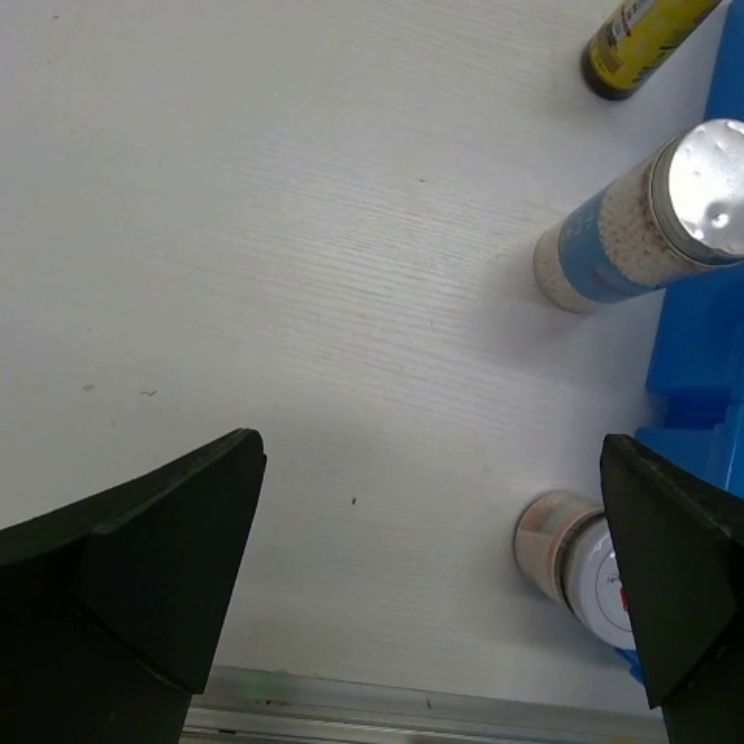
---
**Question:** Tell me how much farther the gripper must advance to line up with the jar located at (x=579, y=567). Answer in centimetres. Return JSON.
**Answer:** {"result_cm": 2.9}

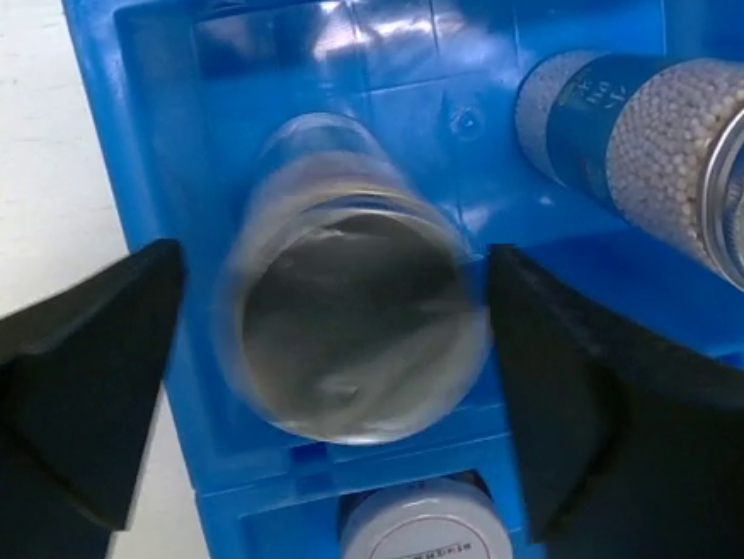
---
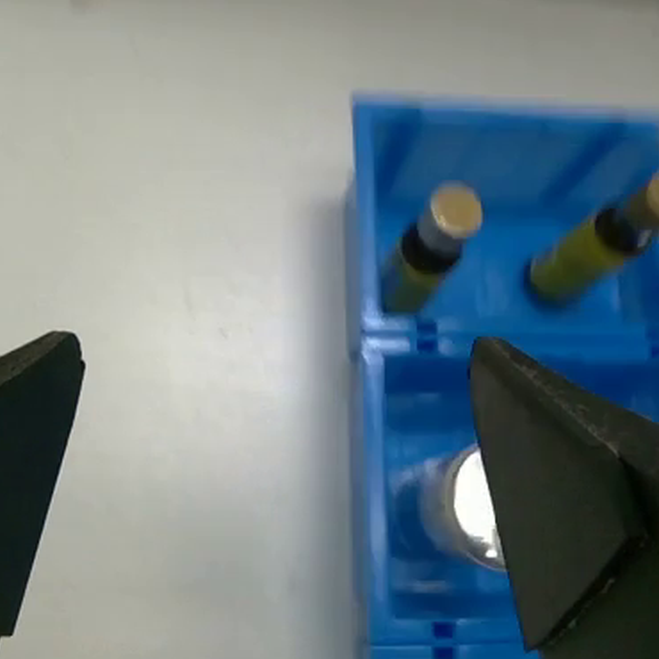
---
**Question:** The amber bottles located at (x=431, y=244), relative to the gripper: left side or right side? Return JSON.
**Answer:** {"result": "right"}

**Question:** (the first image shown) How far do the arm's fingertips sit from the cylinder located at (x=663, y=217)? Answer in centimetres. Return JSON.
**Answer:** {"result_cm": 15.1}

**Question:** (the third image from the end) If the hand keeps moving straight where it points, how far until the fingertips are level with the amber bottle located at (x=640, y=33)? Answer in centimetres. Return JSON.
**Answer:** {"result_cm": 27.8}

